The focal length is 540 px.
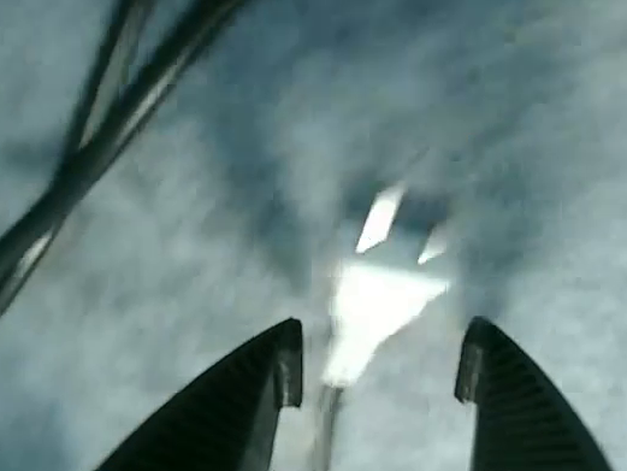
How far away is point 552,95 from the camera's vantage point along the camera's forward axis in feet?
0.323

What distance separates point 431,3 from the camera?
0.094 m

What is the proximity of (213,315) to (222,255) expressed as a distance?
18 mm

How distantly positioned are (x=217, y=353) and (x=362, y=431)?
0.047 meters

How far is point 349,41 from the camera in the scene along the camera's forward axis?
0.099 metres

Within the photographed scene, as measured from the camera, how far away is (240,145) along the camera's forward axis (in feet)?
0.372

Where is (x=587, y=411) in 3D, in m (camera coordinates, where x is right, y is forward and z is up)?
(0.071, 0.137, -0.046)

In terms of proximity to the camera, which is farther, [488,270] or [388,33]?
[488,270]

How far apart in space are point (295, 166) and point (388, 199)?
21 mm

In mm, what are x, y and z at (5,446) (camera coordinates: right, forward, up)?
(-97, 178, -67)

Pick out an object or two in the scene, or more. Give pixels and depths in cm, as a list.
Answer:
- plug [370,293]: 12.8 cm

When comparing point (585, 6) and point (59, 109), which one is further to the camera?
point (59, 109)

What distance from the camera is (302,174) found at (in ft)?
0.376

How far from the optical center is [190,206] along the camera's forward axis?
123 millimetres

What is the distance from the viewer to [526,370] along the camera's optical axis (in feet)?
0.339

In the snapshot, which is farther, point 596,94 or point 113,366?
point 113,366

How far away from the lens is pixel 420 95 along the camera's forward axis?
102 mm
